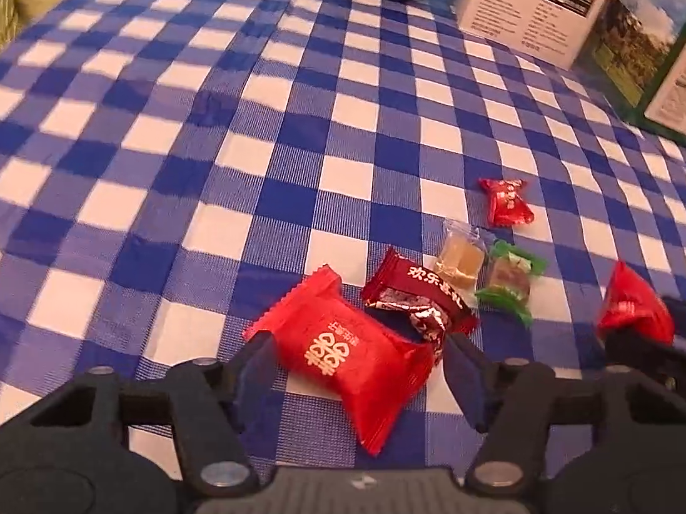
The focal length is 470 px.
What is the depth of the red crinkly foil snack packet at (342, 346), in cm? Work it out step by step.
Real size ≈ 6.1 cm
Edges: (286, 294), (405, 404)
Size in the image = √((405 - 286)² + (404 - 294)²) = 162 px
Distance = focal length · real size / size in the image = 470 · 6.1 / 162 = 17.7 cm
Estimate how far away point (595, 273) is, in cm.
25.1
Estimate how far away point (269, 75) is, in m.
0.29
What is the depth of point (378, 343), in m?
0.16
